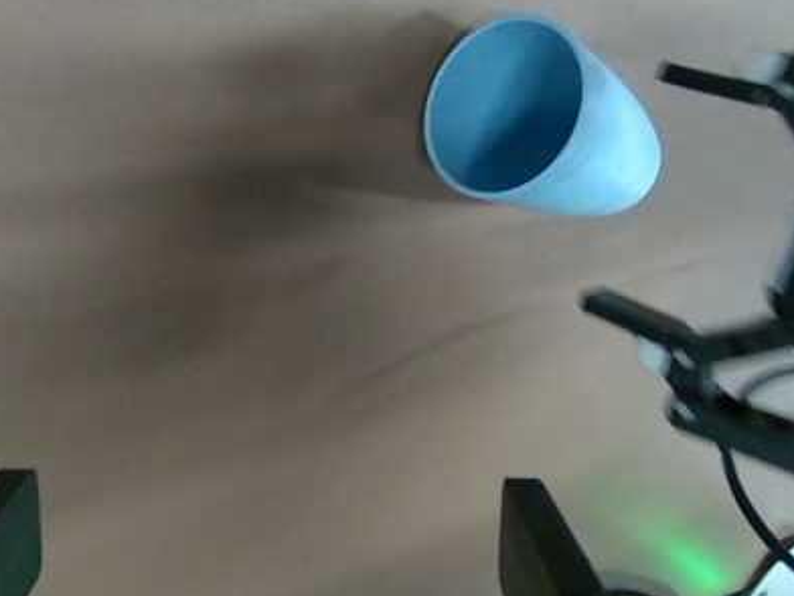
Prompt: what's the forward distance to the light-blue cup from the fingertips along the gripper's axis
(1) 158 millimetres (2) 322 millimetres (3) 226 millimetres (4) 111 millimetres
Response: (3)

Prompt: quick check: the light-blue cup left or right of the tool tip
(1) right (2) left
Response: (1)

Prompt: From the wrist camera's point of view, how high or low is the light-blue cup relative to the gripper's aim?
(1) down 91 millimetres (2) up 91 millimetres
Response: (2)

